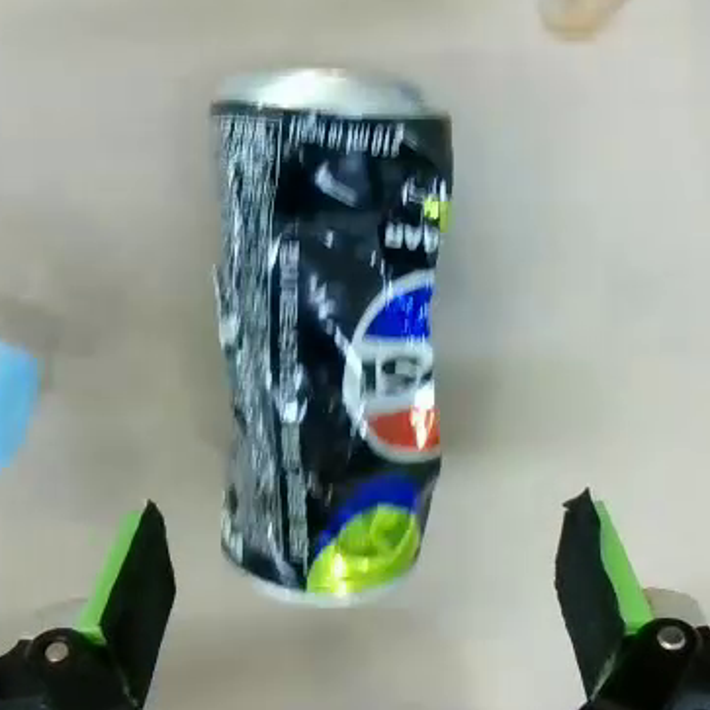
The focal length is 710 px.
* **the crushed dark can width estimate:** 0.046m
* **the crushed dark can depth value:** 0.142m
